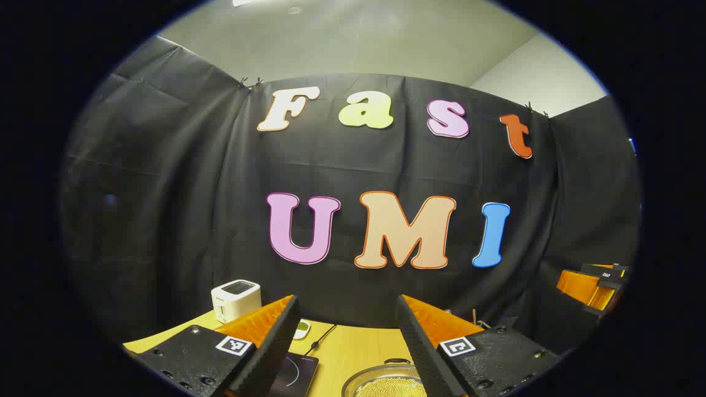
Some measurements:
Operator: Tell me how far into the scene the spot at (452, 237) sits, measured from the camera. Answer in mm. Use a full sentence.
Robot: In this image, the depth of the spot at (452, 237) is roughly 662 millimeters.
Operator: distance from camera to the white toaster @ (235, 299) (mm)? Use a full sentence.
Robot: The estimated depth of the white toaster @ (235, 299) from the camera is 501 millimeters.
Operator: distance camera the table @ (349, 355)
Answer in mm. Tell me briefly.
Robot: The table @ (349, 355) is at a depth of 459 millimeters.
Operator: depth of the spot at (224, 103) relative to the spot at (459, 244), how much more
Answer in mm. Use a full sentence.
Robot: The extra depth of the spot at (224, 103) over the spot at (459, 244) is 112 millimeters.
Operator: Which is closer to the camera if you compare the spot at (449, 279) and the spot at (331, 101)? Use a full sentence.
Robot: For the spot at (449, 279) versus the spot at (331, 101), closer to the camera is the spot at (449, 279).
Operator: From the camera, how far is the spot at (319, 243) (mm)? Use a full sentence.
Robot: In this image, the depth of the spot at (319, 243) is roughly 700 millimeters.
